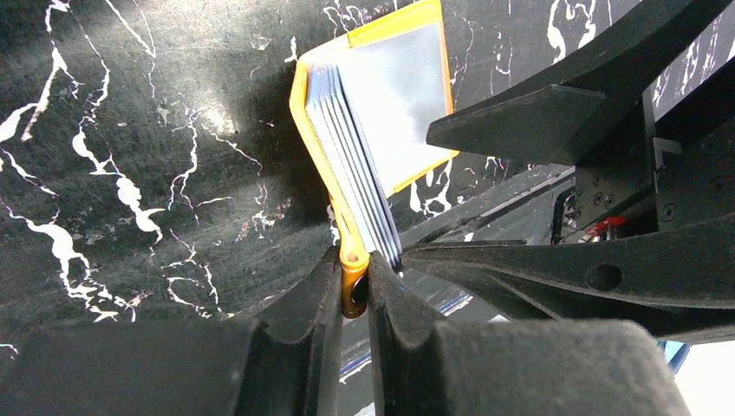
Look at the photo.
**Identify whichever of the spot at pixel column 159, row 163 and the spot at pixel column 478, row 86 lies farther from the camera.
1. the spot at pixel column 478, row 86
2. the spot at pixel column 159, row 163**
1.

**Distance to the spot at pixel column 434, row 41 exceeds distance to the spot at pixel column 677, row 325 by how much?
1. 6 cm
2. 11 cm**
2.

**Report the depth value at the spot at pixel column 552, row 130.
1. 17 cm
2. 59 cm
3. 39 cm
4. 26 cm**
1.

**Which of these two is further from the camera: the spot at pixel column 301, row 296, the spot at pixel column 282, row 147?
1. the spot at pixel column 282, row 147
2. the spot at pixel column 301, row 296**
1.

